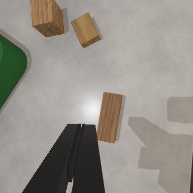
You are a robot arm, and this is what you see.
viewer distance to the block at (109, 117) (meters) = 0.218
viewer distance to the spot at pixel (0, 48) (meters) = 0.218
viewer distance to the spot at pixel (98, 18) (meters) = 0.249
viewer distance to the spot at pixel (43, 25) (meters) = 0.230
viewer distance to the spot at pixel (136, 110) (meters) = 0.230
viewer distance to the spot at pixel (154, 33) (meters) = 0.232
